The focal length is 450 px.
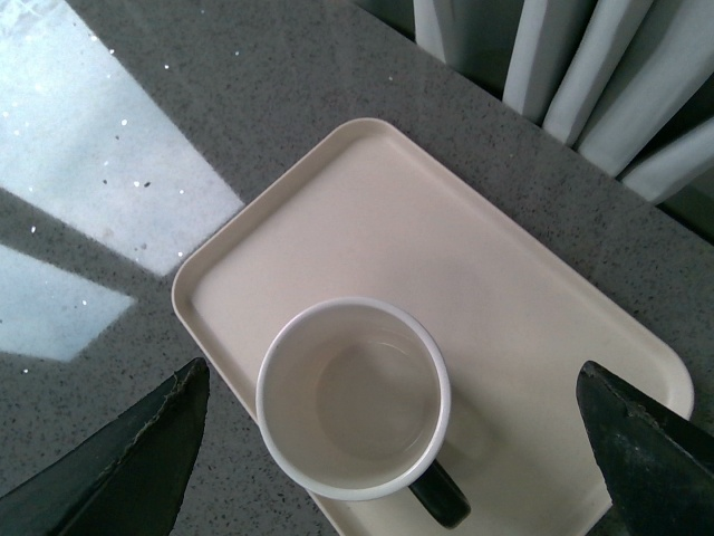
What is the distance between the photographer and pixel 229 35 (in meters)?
0.437

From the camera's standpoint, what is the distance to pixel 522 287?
30.5 centimetres

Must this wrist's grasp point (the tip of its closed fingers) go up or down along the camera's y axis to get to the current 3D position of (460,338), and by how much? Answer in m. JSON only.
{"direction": "down", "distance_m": 0.022}

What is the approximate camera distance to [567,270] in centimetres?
29.6

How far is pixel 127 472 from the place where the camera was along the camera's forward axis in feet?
0.224

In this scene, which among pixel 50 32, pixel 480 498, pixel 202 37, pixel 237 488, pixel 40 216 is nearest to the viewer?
pixel 480 498

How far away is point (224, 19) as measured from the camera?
0.445m

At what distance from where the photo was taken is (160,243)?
36.6cm

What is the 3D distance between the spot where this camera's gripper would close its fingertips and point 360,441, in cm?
20.7

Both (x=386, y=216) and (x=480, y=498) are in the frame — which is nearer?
(x=480, y=498)

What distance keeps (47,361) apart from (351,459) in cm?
25.3

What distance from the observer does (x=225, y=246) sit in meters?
0.349

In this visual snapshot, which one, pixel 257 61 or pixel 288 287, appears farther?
pixel 257 61

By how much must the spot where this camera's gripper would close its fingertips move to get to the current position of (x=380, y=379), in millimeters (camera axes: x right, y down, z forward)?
(8, 49, 199)

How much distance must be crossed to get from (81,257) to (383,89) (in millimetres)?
294

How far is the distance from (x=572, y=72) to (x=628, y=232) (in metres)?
0.116

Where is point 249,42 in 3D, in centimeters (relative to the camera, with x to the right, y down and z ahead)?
(-10.5, -22.4, 42.9)

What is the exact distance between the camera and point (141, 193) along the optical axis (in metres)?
0.386

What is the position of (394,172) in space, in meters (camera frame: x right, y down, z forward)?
(0.029, -0.080, 0.352)

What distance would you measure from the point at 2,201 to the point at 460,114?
41.8cm

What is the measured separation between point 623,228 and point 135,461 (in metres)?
0.333

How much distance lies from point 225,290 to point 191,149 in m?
0.144

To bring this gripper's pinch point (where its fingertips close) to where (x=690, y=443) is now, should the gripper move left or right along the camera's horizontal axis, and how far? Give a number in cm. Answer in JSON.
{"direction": "right", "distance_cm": 4.7}

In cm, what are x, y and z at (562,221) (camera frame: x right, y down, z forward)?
(14.8, -3.7, 31.9)

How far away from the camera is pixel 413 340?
23.3 centimetres

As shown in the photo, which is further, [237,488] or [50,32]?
[50,32]

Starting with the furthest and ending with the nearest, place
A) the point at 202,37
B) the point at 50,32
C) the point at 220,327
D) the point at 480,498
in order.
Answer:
1. the point at 50,32
2. the point at 202,37
3. the point at 220,327
4. the point at 480,498
